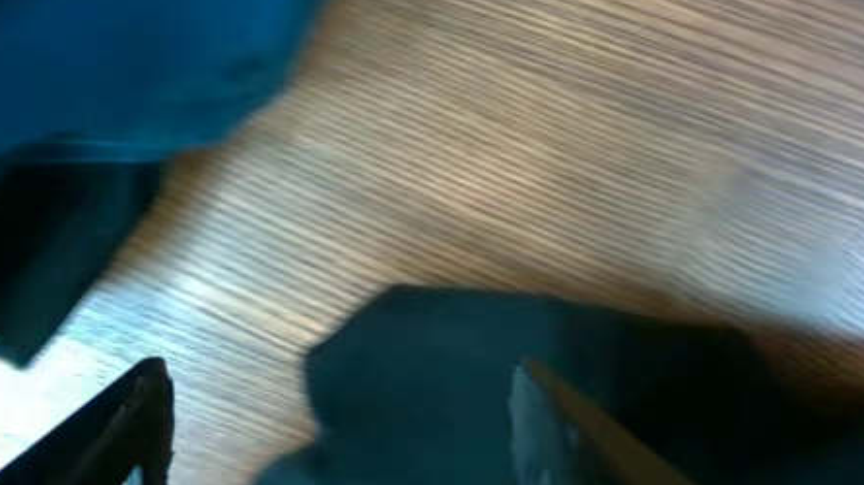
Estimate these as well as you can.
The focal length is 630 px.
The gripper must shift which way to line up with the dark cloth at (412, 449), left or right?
The dark cloth at (412, 449)? right.

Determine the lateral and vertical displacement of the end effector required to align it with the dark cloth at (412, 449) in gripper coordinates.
Go 20 millimeters to the right and 81 millimeters down.

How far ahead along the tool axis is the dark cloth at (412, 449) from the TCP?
Approximately 57 millimeters.

